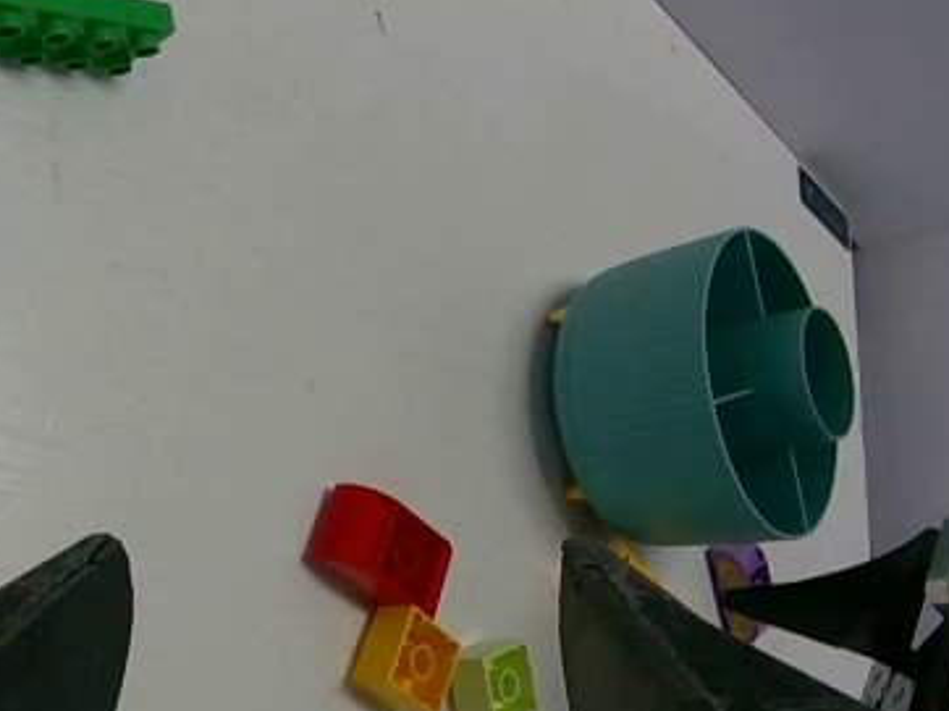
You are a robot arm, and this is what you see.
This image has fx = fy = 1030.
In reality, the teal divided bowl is 146 mm wide.
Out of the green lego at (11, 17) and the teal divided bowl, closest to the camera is the green lego.
